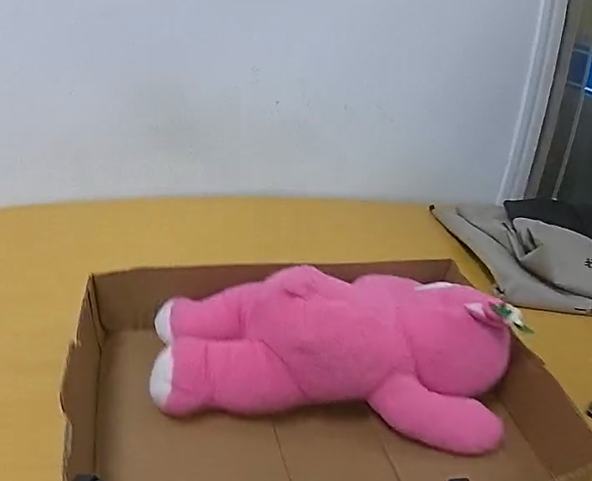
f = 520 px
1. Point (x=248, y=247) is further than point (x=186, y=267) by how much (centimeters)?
25
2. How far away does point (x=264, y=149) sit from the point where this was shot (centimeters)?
95
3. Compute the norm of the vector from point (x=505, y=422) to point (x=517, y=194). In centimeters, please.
76
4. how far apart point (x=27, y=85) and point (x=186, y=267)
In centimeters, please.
52
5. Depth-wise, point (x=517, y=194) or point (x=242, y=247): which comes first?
point (x=242, y=247)
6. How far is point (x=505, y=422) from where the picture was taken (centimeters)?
50
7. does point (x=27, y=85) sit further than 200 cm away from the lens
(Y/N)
N
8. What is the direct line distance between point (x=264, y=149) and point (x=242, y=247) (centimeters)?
25
